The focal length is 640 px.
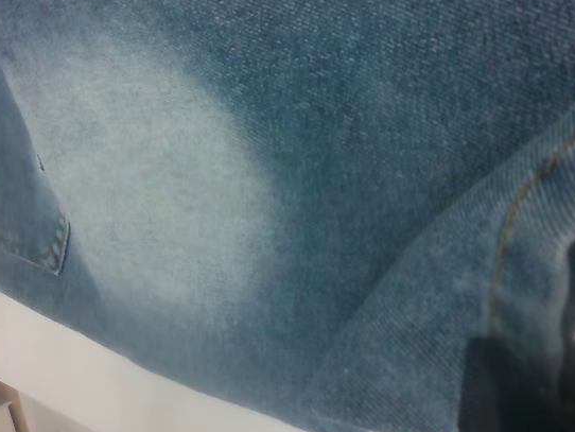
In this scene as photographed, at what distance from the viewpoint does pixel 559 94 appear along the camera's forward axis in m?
0.14

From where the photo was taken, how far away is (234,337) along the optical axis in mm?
215

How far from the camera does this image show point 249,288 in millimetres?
204

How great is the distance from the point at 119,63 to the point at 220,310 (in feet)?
0.28

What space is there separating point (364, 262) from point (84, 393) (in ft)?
0.75

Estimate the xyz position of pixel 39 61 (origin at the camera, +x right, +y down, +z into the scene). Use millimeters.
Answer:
(-88, -55, 228)

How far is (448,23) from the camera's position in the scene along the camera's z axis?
14.5 centimetres

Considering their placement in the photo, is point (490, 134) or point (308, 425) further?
point (308, 425)

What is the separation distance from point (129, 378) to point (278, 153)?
174 mm

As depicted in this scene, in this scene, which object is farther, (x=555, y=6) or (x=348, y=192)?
(x=348, y=192)

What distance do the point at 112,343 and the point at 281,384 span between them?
0.10m

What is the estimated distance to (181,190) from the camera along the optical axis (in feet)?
0.69

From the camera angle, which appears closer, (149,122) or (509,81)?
(509,81)

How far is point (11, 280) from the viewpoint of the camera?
34.0 cm

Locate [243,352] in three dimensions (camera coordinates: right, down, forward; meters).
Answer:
(-0.015, 0.046, 0.215)

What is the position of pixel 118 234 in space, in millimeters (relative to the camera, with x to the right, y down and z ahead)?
(-63, 7, 240)

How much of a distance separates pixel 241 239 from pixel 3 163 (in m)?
0.18

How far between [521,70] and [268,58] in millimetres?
65

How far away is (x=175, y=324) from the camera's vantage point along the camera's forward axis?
0.774 ft

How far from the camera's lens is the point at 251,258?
19.9 centimetres

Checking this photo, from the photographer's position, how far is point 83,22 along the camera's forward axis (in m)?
0.21
